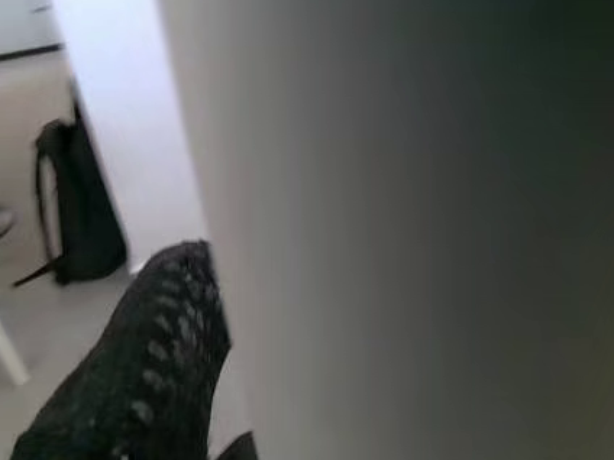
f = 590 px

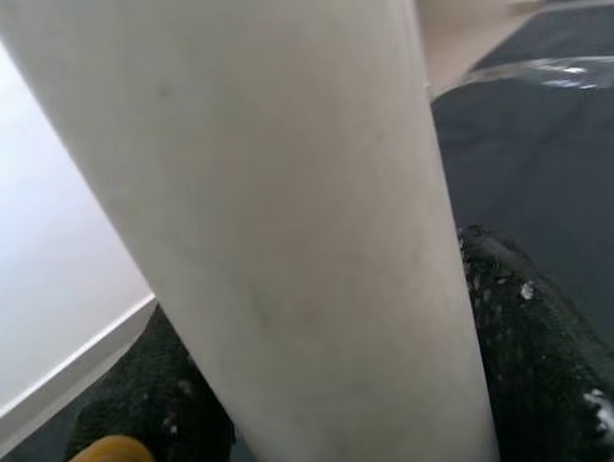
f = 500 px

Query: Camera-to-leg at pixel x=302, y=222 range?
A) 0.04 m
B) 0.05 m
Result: B
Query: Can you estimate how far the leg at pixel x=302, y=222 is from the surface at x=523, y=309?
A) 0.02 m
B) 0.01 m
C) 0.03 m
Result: C
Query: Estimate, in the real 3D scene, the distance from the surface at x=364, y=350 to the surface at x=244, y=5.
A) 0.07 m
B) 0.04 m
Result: B
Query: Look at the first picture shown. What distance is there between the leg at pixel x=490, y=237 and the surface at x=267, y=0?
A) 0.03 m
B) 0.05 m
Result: A
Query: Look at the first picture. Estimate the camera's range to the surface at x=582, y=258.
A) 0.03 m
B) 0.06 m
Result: B
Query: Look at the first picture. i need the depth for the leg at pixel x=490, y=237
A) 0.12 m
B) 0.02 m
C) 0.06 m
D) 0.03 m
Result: C
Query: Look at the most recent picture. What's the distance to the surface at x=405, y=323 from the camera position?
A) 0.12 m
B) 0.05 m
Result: B
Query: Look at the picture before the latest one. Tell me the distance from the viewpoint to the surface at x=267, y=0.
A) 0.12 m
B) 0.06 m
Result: B
